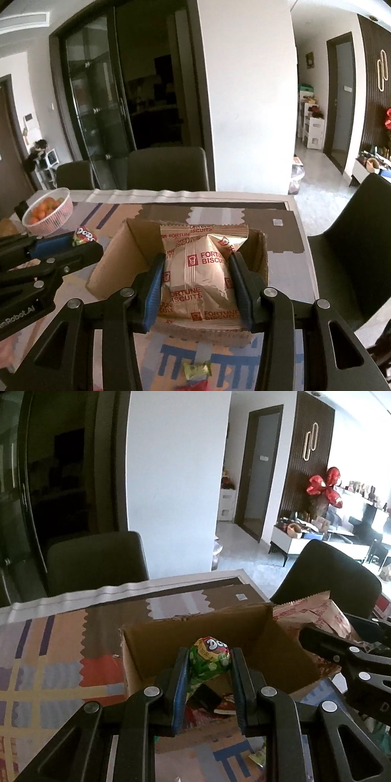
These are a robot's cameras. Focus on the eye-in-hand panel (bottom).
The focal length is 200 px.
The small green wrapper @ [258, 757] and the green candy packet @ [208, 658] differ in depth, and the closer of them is the green candy packet.
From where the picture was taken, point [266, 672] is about 331 millimeters away.
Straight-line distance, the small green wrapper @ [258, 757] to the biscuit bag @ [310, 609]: 252 millimeters.
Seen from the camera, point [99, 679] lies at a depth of 328 millimeters.
